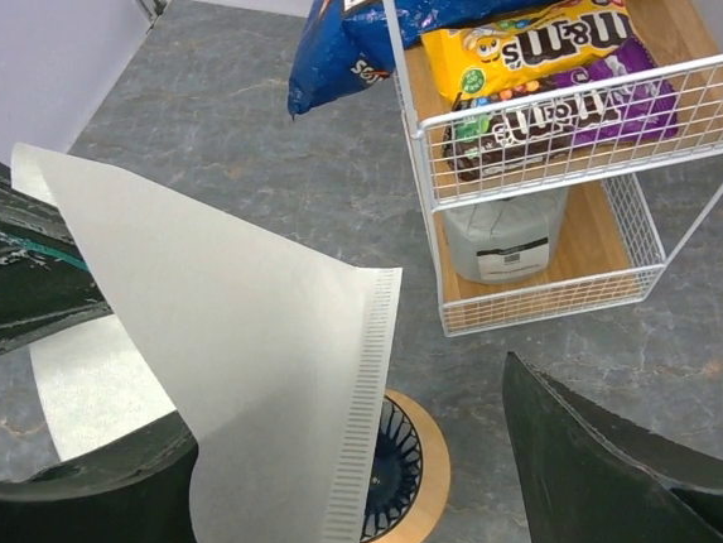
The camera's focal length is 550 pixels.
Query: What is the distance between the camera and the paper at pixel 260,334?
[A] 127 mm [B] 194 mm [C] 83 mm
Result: A
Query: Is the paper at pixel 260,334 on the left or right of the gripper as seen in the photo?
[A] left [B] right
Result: A
